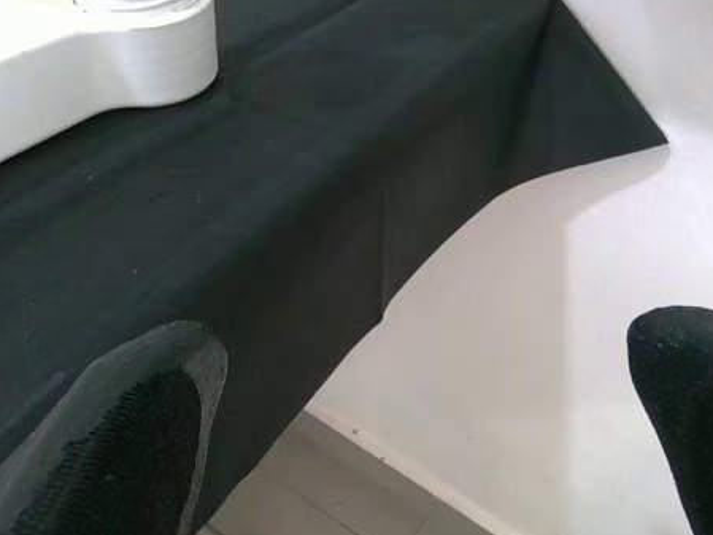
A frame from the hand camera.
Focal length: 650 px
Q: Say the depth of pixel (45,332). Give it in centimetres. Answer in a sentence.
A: Looking through the camera, pixel (45,332) is about 21.4 cm away.
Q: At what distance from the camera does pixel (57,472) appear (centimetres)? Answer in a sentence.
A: Along the camera's viewing axis, pixel (57,472) is 6.5 cm out.
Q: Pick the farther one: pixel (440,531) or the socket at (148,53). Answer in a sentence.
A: Between pixel (440,531) and the socket at (148,53), the more distant from the lens is pixel (440,531).
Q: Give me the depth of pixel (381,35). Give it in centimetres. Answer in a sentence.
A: Relative to the camera, pixel (381,35) sits at a depth of 34.8 cm.
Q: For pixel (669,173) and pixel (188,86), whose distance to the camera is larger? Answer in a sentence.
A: For pixel (669,173) versus pixel (188,86), the deeper object is pixel (669,173).
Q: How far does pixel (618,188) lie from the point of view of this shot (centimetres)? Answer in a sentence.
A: Pixel (618,188) is at a depth of 45.2 cm.
